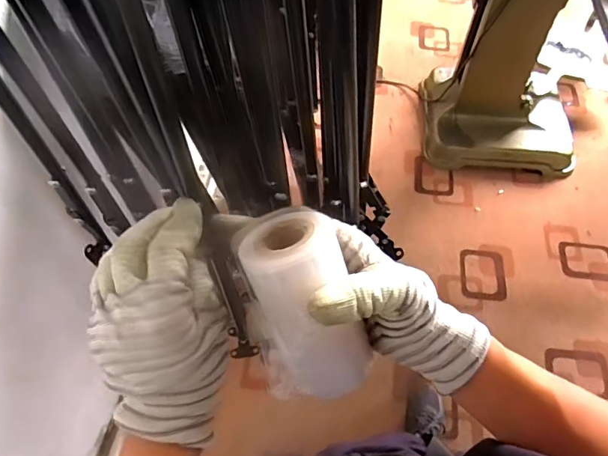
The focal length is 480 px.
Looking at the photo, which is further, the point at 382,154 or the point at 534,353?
the point at 382,154

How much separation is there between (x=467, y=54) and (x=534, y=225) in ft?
1.988

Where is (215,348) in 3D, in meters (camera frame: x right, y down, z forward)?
(-0.051, 0.071, 0.283)

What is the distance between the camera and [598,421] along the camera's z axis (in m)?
0.281

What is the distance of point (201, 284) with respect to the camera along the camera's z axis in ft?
0.942

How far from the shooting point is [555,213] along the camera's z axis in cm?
155.6

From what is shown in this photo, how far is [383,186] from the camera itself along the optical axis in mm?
1665

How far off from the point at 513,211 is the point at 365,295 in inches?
58.93

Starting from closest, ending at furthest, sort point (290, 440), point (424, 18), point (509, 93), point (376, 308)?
point (376, 308)
point (290, 440)
point (509, 93)
point (424, 18)

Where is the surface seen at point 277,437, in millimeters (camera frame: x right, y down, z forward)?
(-59, 495, 1127)

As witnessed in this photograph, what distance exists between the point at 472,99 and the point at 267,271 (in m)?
1.527

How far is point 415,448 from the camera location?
0.398 meters

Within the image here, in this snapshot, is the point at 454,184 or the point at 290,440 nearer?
the point at 290,440

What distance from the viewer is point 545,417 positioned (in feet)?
0.926

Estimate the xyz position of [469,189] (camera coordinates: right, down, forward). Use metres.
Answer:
(0.576, -0.134, 1.601)

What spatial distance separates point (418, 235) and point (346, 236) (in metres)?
1.309

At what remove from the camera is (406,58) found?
1.967 m

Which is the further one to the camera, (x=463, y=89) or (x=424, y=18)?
(x=424, y=18)

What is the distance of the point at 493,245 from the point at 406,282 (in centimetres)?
136.9

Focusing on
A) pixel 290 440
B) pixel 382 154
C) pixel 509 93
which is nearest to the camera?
pixel 290 440

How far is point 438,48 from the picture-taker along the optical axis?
1.995 meters

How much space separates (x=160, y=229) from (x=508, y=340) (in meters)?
1.326

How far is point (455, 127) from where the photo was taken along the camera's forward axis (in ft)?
5.424
